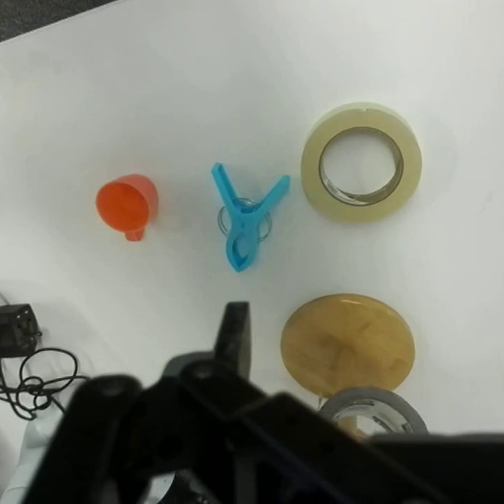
**Does the orange-red cup surpass 3 centimetres in width?**
Yes

**how far is it the blue clamp at (248,212) to the orange-red cup at (127,194)**
Looks like 12.5 centimetres.

**I want to know how far the grey tape at (373,403) is from the camera.**
Around 44.0 centimetres.

